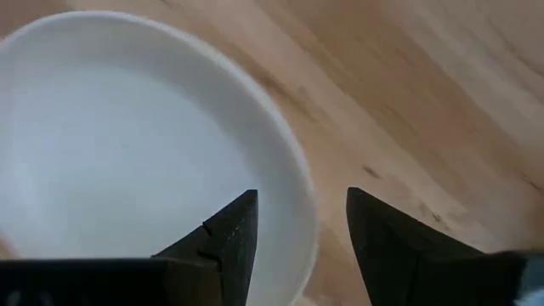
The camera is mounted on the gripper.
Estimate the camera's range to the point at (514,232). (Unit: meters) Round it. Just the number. 0.14
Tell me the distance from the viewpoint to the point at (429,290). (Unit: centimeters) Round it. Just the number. 6
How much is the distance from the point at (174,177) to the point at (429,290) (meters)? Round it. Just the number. 0.14
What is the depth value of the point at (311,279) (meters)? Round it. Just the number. 0.18
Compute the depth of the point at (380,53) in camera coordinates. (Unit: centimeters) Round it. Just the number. 12
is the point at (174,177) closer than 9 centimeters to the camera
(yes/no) No
